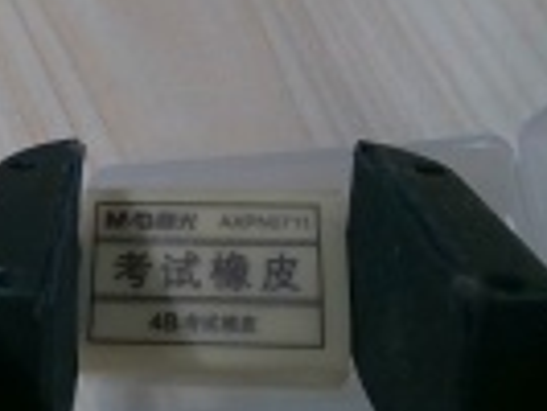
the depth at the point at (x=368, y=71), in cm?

about 18.5 cm

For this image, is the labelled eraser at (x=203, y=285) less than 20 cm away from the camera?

yes

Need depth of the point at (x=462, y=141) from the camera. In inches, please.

about 7.1 in

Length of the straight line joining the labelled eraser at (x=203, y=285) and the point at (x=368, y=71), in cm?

about 9.5 cm

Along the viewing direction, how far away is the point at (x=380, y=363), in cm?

about 9.2 cm

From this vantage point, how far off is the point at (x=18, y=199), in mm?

about 84 mm

